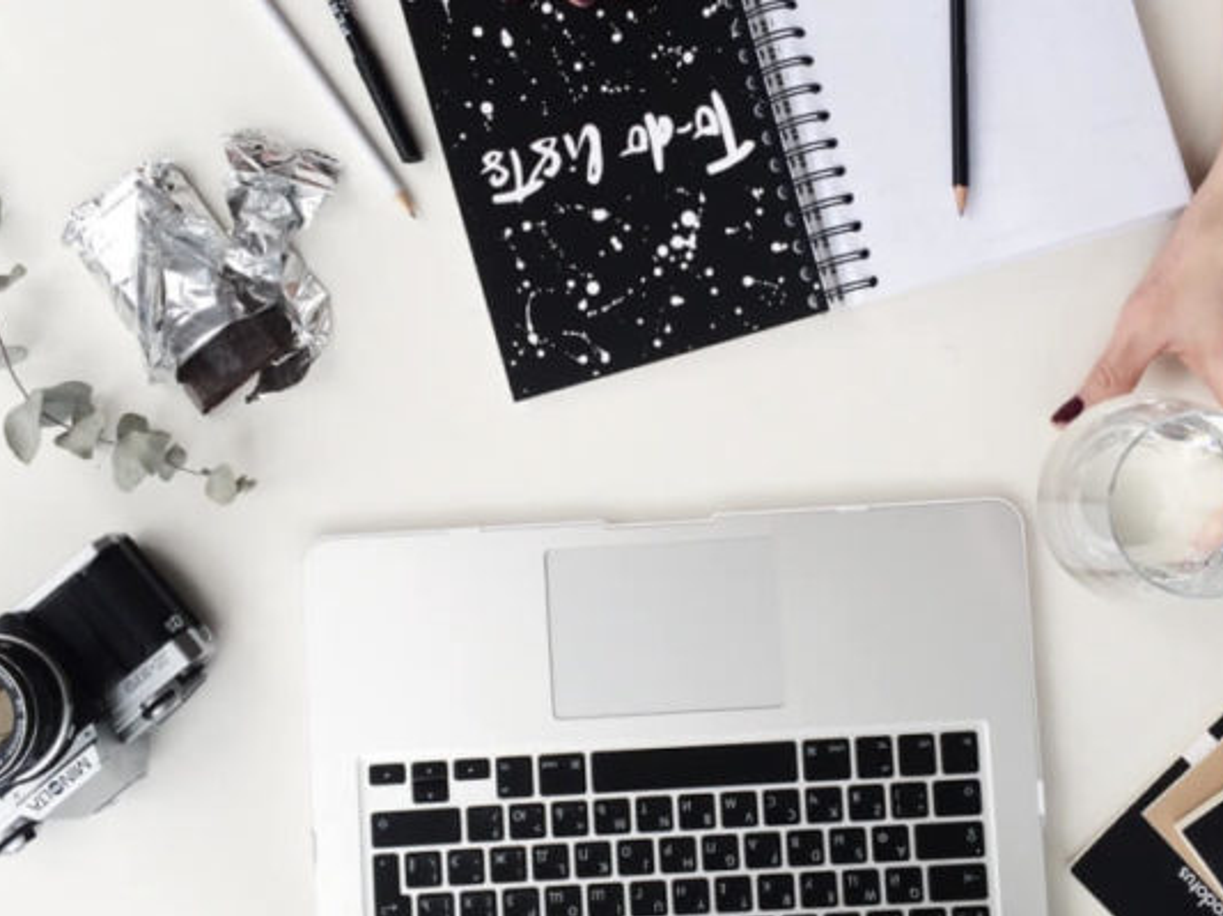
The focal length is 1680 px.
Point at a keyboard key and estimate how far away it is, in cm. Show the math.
Position in the image: (694, 767)
Opposite edges: (593, 772), (797, 763)
Size in pixels = √((797 - 593)² + (772 - 763)²) = 204 px
Physical size ≈ 8.6 cm
Depth = focal length × physical size / size in pixels = 1680 × 8.6 / 204 = 70.8 cm
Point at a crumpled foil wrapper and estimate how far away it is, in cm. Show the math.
Position in the image: (214, 269)
Opposite edges: (154, 161), (283, 389)
Size in pixels = √((283 - 154)² + (389 - 161)²) = 262 px
Physical size ≈ 11.2 cm
Depth = focal length × physical size / size in pixels = 1680 × 11.2 / 262 = 71.8 cm
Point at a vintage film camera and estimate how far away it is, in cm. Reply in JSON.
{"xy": [44, 701], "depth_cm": 66.6}
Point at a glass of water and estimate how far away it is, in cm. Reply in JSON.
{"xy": [1166, 499], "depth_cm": 69.1}
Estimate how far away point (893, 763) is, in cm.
70.5
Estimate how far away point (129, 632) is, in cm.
70.3
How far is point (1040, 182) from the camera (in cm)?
71.4
